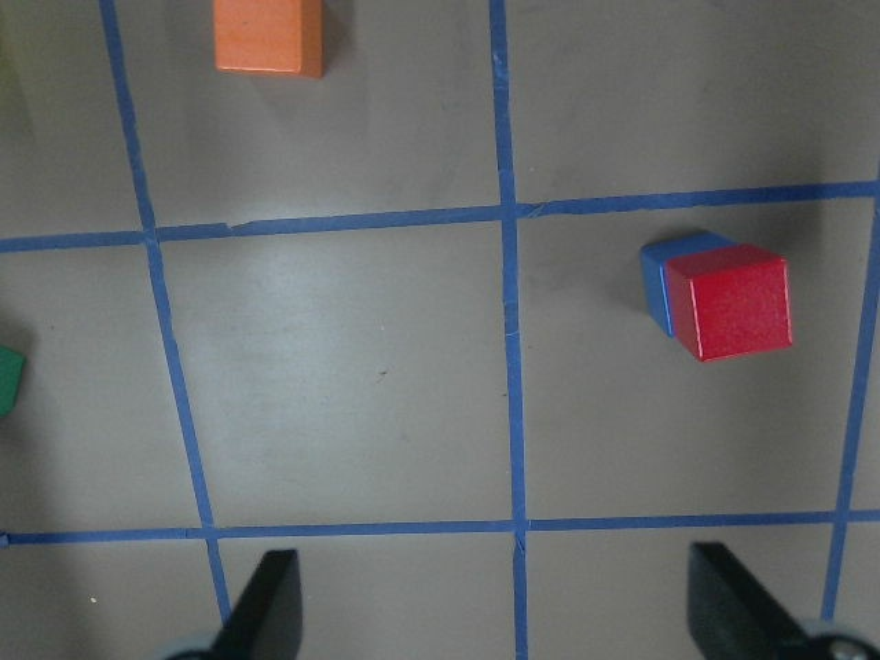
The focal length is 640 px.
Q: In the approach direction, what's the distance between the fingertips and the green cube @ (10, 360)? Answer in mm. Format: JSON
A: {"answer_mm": 306}
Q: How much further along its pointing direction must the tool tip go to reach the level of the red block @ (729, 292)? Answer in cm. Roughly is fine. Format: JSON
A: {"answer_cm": 18}
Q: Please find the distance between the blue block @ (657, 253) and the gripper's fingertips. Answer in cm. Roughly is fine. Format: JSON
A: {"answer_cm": 29}
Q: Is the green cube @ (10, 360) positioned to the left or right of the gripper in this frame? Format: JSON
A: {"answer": "left"}
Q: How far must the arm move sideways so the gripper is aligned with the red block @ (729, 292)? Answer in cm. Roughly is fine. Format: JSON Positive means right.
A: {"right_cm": 14}
